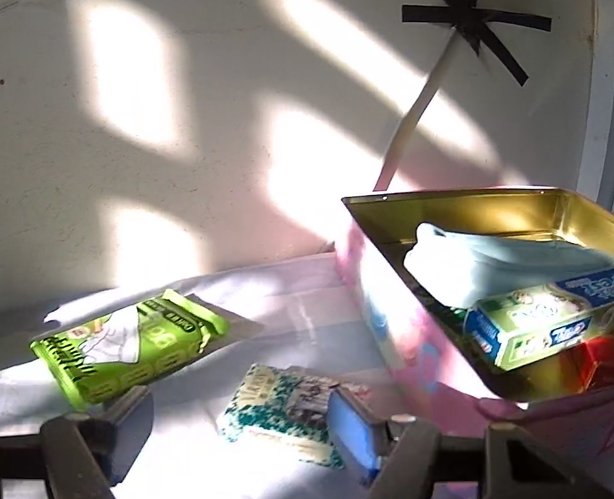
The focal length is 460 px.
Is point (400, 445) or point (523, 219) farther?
point (523, 219)

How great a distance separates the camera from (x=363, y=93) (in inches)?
17.29

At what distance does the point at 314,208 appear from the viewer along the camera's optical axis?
47.8cm

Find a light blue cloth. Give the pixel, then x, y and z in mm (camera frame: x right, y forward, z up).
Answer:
[484, 259], at (132, 323, -5)

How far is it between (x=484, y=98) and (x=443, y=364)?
376 millimetres

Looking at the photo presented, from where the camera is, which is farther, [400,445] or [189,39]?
[189,39]

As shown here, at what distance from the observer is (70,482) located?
6.4cm

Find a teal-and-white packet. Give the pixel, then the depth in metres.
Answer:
[281, 411], 0.248 metres

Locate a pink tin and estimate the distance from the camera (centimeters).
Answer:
(398,324), 30.1 centimeters

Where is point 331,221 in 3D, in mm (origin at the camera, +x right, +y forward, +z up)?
(26, 490, 30)

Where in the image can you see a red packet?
(611, 358)

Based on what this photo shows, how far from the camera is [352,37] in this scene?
1.340 ft

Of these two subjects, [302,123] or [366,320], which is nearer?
[366,320]

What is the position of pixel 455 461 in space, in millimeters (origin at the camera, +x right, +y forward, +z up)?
(34, 89, -45)

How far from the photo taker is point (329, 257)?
478 mm

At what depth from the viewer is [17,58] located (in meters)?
0.309

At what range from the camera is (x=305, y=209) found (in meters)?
0.474

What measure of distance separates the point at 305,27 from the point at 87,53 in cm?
19.3

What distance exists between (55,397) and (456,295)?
29.3 cm

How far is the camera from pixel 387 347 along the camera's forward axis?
0.321m

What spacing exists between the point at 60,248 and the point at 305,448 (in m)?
0.307

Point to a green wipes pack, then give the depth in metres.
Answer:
[126, 346], 0.296 metres

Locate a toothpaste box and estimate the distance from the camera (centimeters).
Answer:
(558, 315), 27.8 centimeters
